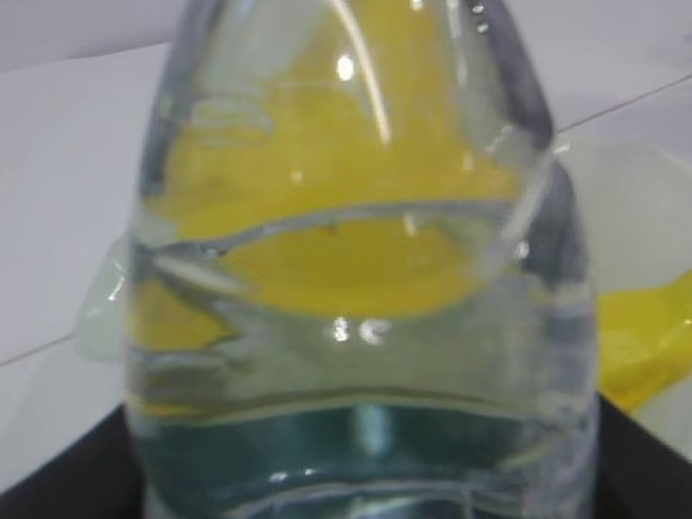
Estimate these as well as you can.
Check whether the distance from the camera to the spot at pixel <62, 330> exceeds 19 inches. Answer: Nope
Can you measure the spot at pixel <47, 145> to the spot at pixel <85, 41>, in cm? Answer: ~48.2 centimetres
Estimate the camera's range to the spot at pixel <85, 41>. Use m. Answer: ~0.826 metres
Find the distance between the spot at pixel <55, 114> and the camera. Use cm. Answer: ~46.5 centimetres
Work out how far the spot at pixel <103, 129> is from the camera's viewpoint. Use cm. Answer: ~43.3 centimetres
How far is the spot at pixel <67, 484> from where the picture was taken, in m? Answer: ~0.079 metres
